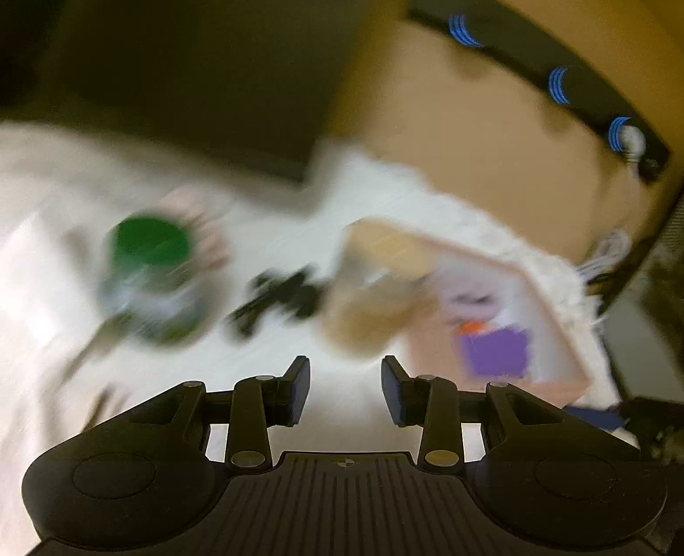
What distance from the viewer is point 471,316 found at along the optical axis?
349 millimetres

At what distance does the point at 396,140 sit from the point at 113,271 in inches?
14.61

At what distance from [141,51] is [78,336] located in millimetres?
277

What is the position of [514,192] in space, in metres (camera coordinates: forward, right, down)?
(0.431, 0.257, -0.129)

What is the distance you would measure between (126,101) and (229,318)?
26.5 centimetres

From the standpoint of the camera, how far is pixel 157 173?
0.342 meters

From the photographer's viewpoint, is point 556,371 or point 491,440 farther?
point 556,371

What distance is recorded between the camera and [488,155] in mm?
406

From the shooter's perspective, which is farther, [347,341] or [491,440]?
[347,341]

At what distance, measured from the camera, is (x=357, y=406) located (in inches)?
9.81

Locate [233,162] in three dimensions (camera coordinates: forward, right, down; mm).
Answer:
(302, -109, -116)

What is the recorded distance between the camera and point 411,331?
306 mm

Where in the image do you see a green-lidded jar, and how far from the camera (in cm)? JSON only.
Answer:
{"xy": [150, 274], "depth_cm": 18.3}

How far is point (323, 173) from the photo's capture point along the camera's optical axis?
0.385 meters

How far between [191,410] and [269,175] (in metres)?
0.272

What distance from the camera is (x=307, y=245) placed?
368mm

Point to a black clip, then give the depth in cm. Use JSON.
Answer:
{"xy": [277, 296], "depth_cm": 29.1}

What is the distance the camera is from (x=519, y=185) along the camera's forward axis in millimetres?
424

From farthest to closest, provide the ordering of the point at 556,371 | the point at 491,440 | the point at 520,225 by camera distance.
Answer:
the point at 520,225 > the point at 556,371 > the point at 491,440
